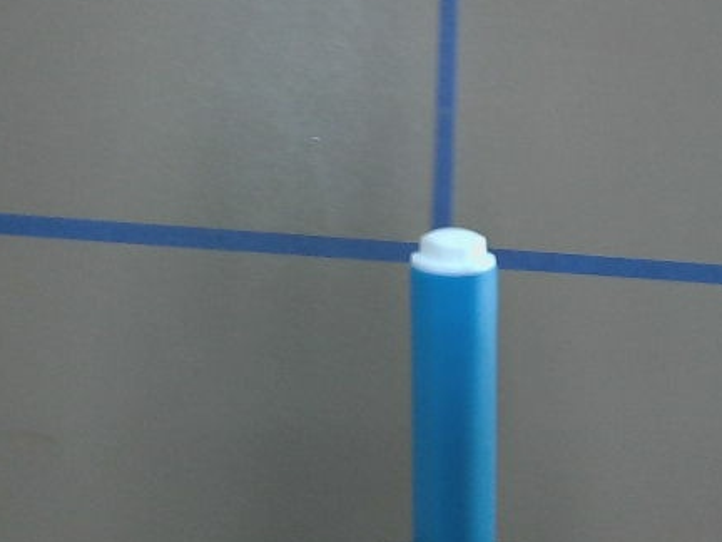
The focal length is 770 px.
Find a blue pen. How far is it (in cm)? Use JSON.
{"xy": [453, 266], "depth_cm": 17.7}
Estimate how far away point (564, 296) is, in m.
0.367
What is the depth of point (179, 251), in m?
0.352
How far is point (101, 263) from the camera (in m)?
0.345
